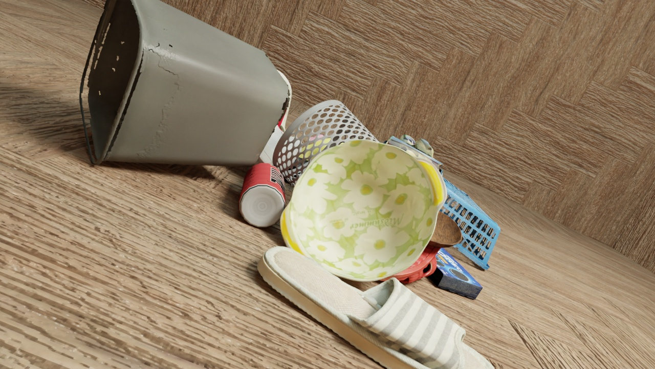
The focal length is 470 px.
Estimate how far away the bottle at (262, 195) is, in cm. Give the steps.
Endpoints: (262, 162), (262, 227)
Actual size ≈ 9.7 cm
Size in pixels = 227 - 162 = 65 px
Depth = focal length · actual size / size in pixels = 470 · 9.7 / 65 = 70.1 cm
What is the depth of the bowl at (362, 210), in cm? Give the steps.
Endpoints: (296, 181), (430, 239)
Actual size ≈ 19.5 cm
Size in pixels = √((430 - 296)² + (239 - 181)²) = 146 px
Depth = focal length · actual size / size in pixels = 470 · 19.5 / 146 = 62.8 cm
